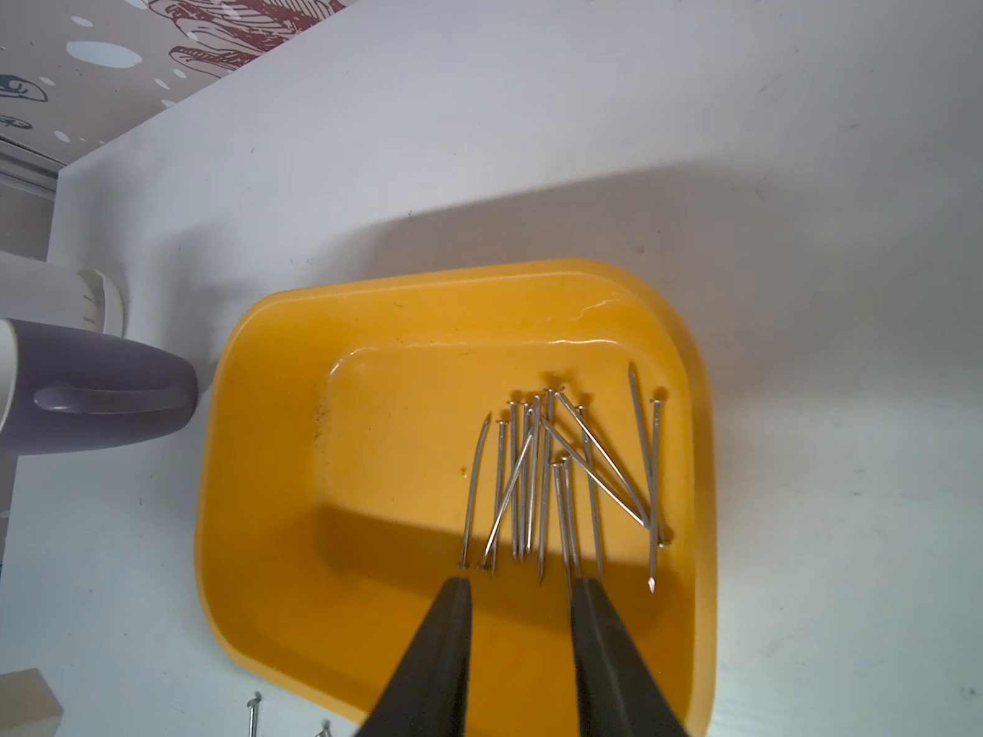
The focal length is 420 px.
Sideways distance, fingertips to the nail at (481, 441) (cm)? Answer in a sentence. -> To line the gripper up with the nail at (481, 441), it needs to move 2.1cm to the left.
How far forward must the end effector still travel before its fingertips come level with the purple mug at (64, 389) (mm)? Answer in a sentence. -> Ignoring sideways offset, the purple mug at (64, 389) is ahead of the fingertips along the gripper's axis by 153mm.
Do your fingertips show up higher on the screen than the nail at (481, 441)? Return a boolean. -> False.
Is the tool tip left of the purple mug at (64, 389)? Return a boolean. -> False
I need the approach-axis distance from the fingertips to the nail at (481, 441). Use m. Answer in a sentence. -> The along-axis distance from the fingertips to the nail at (481, 441) works out to 0.116m.
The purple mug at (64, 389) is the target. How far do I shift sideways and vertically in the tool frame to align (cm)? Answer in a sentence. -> To line the gripper up with the purple mug at (64, 389) in its own frame, it should move 27.6cm to the left and 3.9cm down.
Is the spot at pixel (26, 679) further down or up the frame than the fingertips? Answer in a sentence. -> The spot at pixel (26, 679) is further down in the frame.
